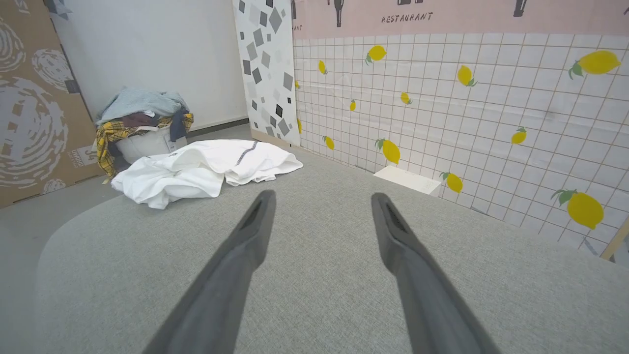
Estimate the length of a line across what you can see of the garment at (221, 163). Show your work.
Real span ~ 27.2 cm
Endpoints: (123, 193), (278, 147)
Span in the image = sqrt((278 - 123)**2 + (193 - 147)**2) = 162 px
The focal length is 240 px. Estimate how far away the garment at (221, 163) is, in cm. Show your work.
Distance = focal length * real span / span in the image = 240 * 27.2 / 162 = 40.3 cm
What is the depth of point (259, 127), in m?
1.655
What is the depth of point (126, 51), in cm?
141.4
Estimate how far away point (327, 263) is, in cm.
27.4
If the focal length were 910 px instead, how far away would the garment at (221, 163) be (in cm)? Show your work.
Distance = focal length * real span / span in the image = 910 * 27.2 / 162 = 152.8 cm
